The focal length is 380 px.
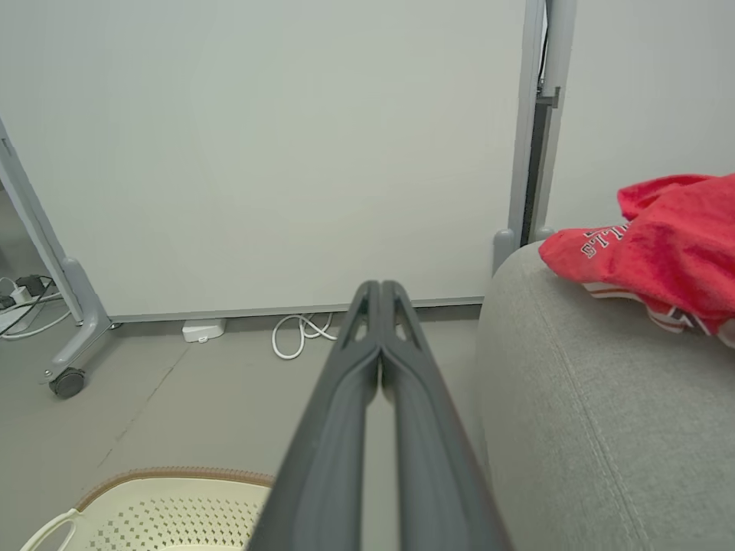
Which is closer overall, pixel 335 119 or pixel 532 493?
pixel 532 493

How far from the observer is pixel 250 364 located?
849mm

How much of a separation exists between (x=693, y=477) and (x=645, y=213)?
17.7cm

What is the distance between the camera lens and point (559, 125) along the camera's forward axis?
25.44 inches

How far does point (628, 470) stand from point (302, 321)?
79.5 centimetres

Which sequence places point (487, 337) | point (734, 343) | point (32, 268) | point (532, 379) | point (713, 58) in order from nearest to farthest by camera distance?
point (734, 343) → point (532, 379) → point (487, 337) → point (713, 58) → point (32, 268)

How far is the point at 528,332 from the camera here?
0.37m

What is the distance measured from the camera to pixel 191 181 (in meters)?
0.75

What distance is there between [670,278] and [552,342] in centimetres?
11.2

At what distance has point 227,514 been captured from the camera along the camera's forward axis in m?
0.48

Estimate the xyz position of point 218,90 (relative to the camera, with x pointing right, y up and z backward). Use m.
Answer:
(-0.261, 0.323, -0.658)

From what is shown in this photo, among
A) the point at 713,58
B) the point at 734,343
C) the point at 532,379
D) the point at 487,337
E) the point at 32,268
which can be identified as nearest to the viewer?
the point at 734,343

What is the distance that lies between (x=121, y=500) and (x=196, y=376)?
0.38 m

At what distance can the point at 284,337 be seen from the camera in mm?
917

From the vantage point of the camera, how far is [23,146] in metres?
0.73

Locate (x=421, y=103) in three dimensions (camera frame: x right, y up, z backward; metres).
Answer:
(0.093, 0.299, -0.647)

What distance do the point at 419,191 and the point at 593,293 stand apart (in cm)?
43.8

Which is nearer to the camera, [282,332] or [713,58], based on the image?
[713,58]

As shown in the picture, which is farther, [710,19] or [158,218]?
[158,218]

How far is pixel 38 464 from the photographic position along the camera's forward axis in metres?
0.68

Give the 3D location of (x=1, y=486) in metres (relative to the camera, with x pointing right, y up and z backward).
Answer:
(-0.644, -0.371, -0.644)

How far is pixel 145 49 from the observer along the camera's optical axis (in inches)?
24.80

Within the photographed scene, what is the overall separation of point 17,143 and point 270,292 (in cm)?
56.7
